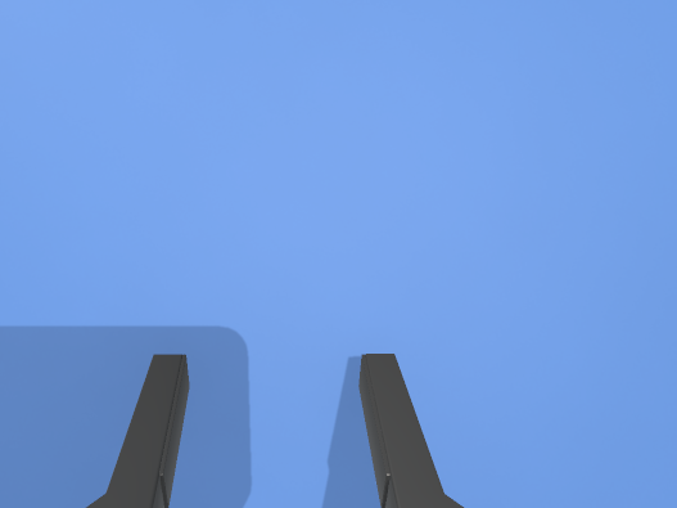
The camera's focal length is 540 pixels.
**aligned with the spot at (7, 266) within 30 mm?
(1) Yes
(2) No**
(2)

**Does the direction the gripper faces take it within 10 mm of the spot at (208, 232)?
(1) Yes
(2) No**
(2)

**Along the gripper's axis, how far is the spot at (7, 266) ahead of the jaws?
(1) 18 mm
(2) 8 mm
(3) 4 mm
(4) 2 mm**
(1)

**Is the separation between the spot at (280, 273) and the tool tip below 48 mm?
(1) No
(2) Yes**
(2)

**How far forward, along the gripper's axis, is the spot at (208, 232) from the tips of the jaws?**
24 mm

